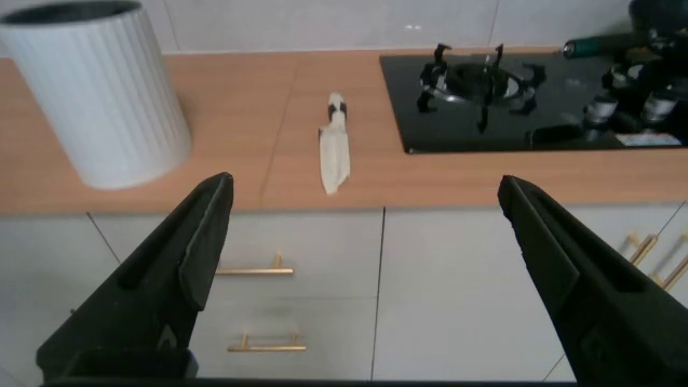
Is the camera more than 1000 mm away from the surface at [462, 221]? nope
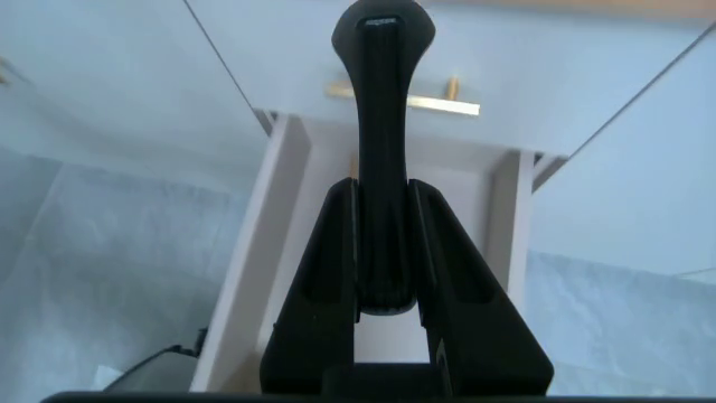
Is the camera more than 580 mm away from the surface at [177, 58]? nope
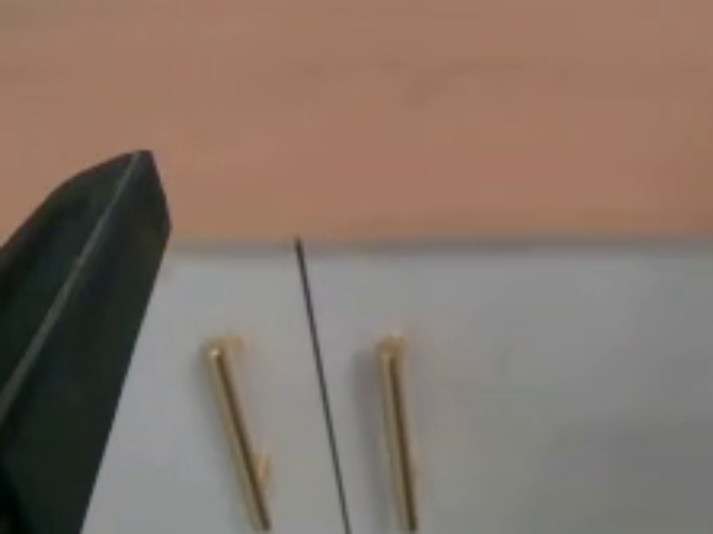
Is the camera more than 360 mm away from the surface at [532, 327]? yep
